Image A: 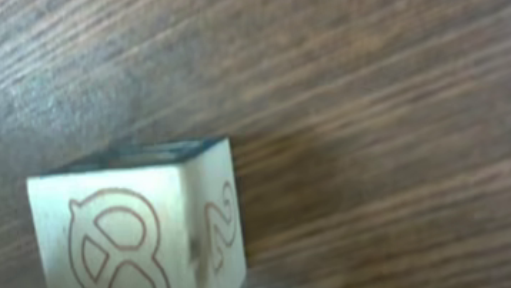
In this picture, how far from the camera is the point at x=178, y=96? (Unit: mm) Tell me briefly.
I'd say 98 mm.

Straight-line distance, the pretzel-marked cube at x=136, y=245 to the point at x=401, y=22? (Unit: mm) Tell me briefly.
About 61 mm apart.

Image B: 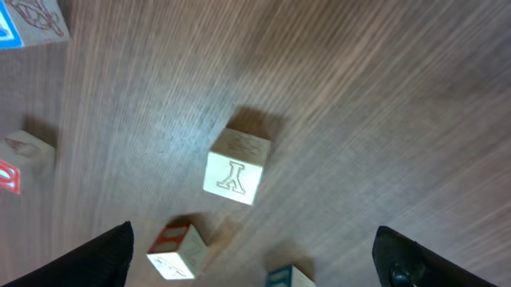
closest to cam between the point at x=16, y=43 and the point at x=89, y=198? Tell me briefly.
The point at x=16, y=43.

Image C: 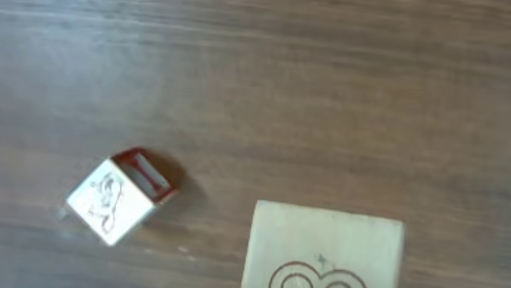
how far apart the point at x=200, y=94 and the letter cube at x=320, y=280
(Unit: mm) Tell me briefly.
~151 mm

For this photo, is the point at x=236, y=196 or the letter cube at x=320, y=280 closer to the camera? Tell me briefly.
The letter cube at x=320, y=280 is the nearer one.

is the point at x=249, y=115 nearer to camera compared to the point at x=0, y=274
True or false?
True

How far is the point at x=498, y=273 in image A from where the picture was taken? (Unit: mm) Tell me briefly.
92 mm from the camera.

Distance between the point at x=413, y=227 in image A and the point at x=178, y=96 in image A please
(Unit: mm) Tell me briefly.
Roughly 54 mm.

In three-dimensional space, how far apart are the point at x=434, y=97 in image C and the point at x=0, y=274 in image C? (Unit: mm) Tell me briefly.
Around 251 mm, point to point.

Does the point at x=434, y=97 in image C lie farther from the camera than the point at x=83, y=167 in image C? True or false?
False

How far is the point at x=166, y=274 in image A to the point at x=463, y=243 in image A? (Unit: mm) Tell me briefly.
Looks like 57 mm.

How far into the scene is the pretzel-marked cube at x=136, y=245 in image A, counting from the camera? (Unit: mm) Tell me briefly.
It's 71 mm away.

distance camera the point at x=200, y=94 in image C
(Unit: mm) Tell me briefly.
Depth: 226 mm.

